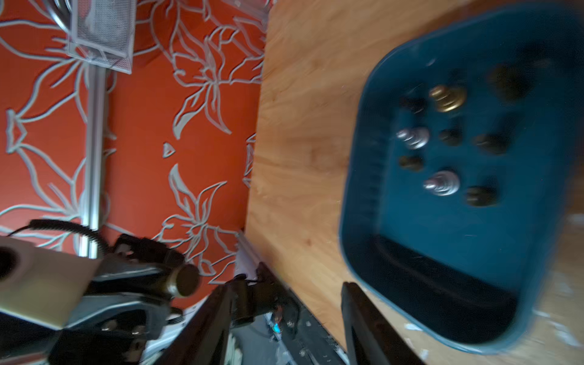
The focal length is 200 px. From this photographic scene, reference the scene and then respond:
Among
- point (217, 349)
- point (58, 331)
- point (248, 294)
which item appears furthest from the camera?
point (248, 294)

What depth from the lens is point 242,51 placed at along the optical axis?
69.9 cm

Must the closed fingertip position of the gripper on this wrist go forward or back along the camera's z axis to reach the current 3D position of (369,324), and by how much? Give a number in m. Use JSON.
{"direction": "back", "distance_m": 0.027}

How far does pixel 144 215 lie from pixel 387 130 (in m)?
0.69

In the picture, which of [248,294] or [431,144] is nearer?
[431,144]

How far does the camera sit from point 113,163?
56.6 centimetres

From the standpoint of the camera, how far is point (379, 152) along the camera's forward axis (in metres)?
0.28

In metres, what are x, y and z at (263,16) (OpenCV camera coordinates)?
(-0.076, -0.525, 0.714)

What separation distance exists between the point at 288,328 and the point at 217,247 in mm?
404

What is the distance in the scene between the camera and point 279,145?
564 millimetres

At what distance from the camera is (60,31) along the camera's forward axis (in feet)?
1.59

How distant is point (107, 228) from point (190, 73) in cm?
48.7

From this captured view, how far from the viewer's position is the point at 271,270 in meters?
0.55

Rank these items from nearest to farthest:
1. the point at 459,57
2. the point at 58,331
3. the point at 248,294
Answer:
the point at 58,331 < the point at 459,57 < the point at 248,294

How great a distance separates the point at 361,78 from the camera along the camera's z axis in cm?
33.9

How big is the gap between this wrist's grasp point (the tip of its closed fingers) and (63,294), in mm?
174

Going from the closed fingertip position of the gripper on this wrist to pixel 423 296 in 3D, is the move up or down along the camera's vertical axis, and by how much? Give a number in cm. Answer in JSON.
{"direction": "down", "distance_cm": 6.5}

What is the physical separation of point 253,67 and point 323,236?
1.993 ft

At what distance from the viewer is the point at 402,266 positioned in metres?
0.25

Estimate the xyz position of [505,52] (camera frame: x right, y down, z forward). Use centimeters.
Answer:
(19.7, -10.4, 18.2)

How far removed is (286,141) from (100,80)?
49.5 cm

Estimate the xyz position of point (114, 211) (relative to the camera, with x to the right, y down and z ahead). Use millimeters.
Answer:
(-488, 89, 583)

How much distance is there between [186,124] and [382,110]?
583 millimetres

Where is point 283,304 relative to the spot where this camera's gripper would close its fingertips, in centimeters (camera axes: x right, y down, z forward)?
(-0.5, 22.1, 37.4)

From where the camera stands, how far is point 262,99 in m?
0.69

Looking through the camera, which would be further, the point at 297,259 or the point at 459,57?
the point at 297,259

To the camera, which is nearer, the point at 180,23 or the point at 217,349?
the point at 217,349
